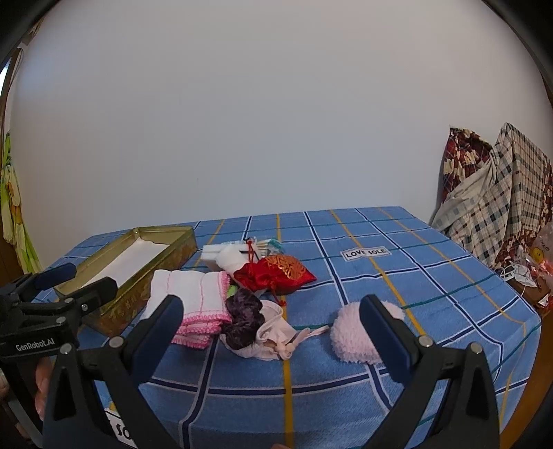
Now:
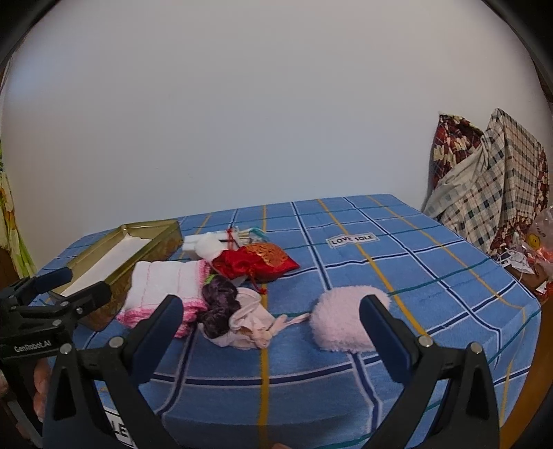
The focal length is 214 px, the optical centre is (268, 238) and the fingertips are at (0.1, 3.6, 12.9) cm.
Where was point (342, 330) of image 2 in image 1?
[361, 343]
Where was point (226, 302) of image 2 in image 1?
[253, 316]
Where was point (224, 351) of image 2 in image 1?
[247, 362]
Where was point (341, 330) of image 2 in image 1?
[360, 343]
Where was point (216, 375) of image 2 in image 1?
[239, 385]
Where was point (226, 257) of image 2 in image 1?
[249, 270]
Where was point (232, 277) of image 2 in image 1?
[254, 289]
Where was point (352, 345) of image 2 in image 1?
[369, 357]
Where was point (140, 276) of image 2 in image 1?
[160, 286]
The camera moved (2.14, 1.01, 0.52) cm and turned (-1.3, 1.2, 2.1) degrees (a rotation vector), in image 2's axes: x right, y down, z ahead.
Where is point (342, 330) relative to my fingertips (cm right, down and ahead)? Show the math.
In image 1: (361, 343)
Lens distortion: too large to triangulate
Depth by eye ≈ 15.8 cm
Right of the camera ≈ 6.1 cm
Down from the camera ≈ 7.7 cm
From the fingertips = (right, down, depth) − fingertips = (6.1, 7.7, 15.8) − (0.1, 3.6, 12.9) = (6.0, 4.1, 2.9) cm
Between the fingers? no
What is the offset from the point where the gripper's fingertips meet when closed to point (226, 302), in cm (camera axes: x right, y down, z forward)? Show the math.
In image 1: (253, 316)
Lens distortion: small
With the camera's turn undone = (253, 316) rotated by (1.3, -1.2, -2.1) degrees = (251, 311)
Disparity in x = 251 − 226 = 25 px
Pixels from centre = 251 − 268 = -17 px
Depth = (focal length × move right − pixels from centre × move ahead) ÷ disparity = (214 × 2.14 − (-17) × 0.52) ÷ 25 = (457.96 − (-8.84)) ÷ 25 = 466.8 ÷ 25 = 18.7 cm
Right of the camera ≈ -3.8 cm
Down from the camera ≈ 5.9 cm
From the fingertips = (right, down, depth) − fingertips = (-3.8, 5.9, 18.7) − (0.1, 3.6, 12.9) = (-3.9, 2.3, 5.8) cm
Between the fingers? no
